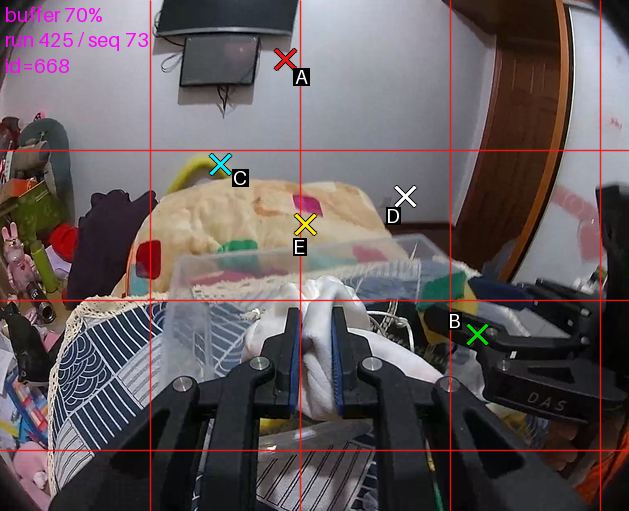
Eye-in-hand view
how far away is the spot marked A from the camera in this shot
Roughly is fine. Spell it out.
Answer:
one hundred six centimetres
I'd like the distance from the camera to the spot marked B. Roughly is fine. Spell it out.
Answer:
eleven centimetres
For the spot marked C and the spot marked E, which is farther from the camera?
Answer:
the spot marked C
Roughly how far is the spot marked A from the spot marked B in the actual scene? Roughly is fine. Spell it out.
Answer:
one hundred forty-nine centimetres
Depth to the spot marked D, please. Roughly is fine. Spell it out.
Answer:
one hundred eighty-eight centimetres
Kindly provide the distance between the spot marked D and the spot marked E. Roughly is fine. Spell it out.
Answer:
one hundred fifty-two centimetres
